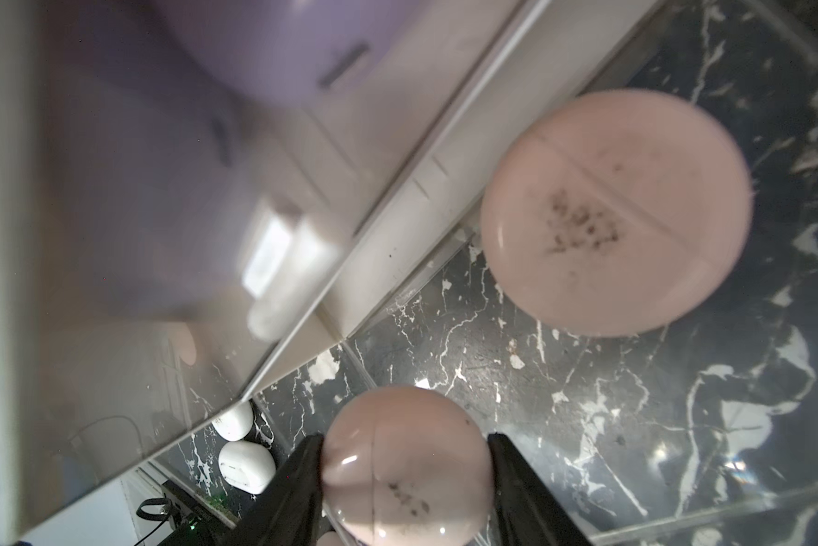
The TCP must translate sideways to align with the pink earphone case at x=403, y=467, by 0.1 cm left.
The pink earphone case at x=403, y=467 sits 7.5 cm from the camera.
